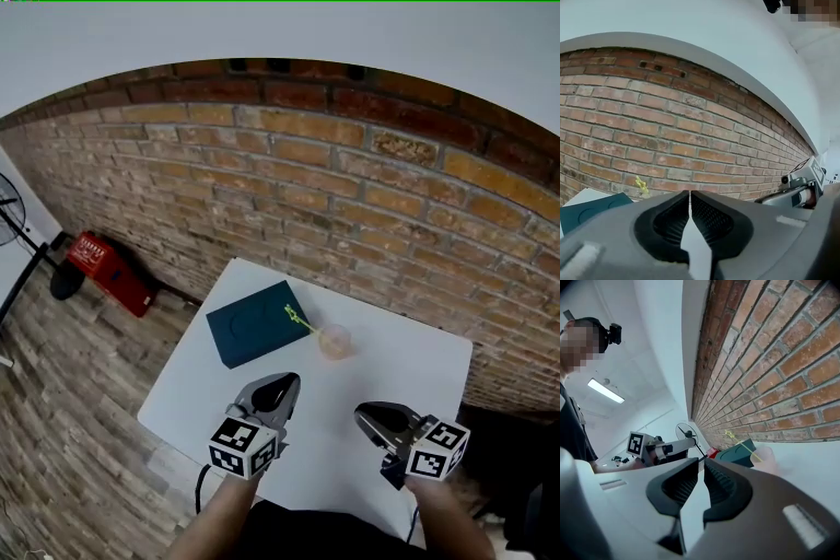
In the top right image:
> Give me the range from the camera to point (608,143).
29.4 centimetres
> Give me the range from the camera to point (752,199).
62.3 centimetres
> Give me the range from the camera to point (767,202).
12.0 centimetres
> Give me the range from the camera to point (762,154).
62.1 centimetres
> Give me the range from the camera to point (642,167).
34.9 centimetres
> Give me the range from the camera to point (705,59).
35.3 centimetres
